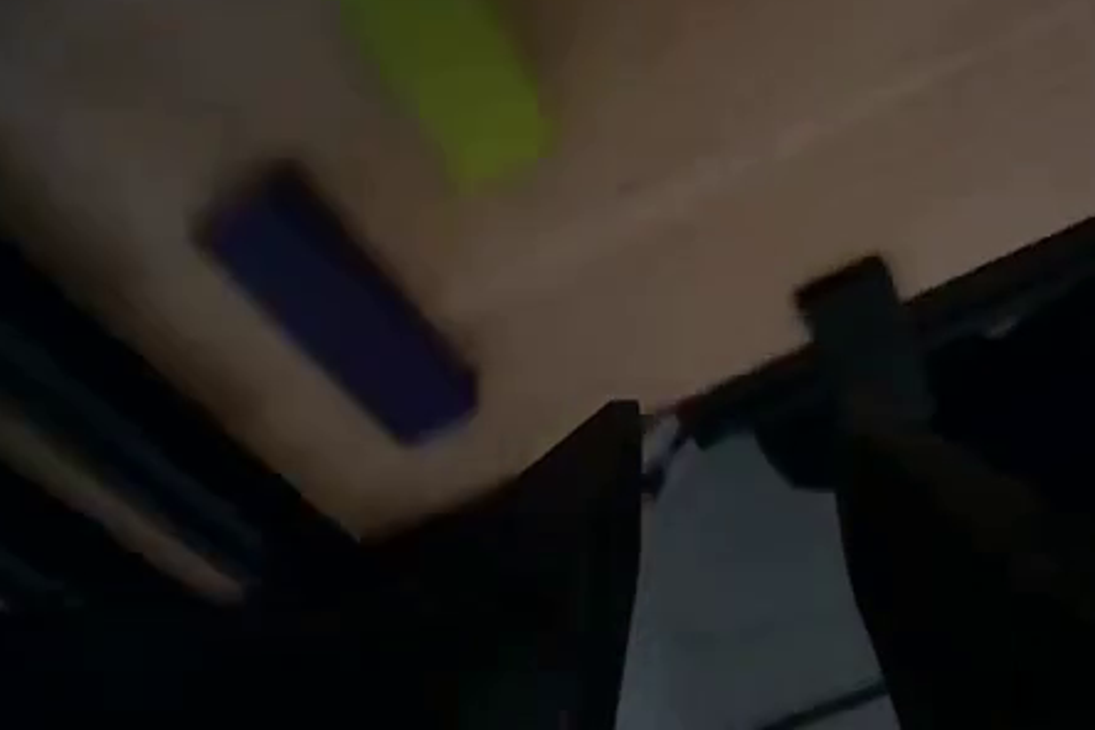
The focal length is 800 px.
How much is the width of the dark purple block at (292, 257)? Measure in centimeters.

2.9

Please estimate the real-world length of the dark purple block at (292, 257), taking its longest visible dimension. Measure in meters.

0.084

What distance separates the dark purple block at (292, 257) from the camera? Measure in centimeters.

19.6

